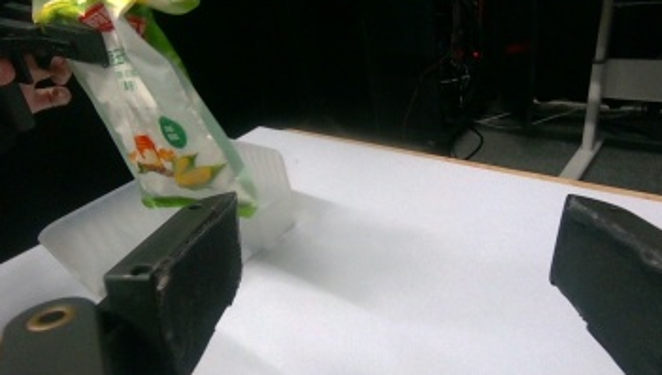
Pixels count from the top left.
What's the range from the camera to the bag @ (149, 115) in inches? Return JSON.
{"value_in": 12.1}
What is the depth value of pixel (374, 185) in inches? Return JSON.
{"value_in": 21.9}
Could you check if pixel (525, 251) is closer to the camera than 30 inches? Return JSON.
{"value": true}
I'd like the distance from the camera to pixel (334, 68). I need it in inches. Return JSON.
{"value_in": 66.6}
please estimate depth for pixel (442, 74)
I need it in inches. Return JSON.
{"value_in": 72.5}
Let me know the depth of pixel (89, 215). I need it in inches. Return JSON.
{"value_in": 18.1}
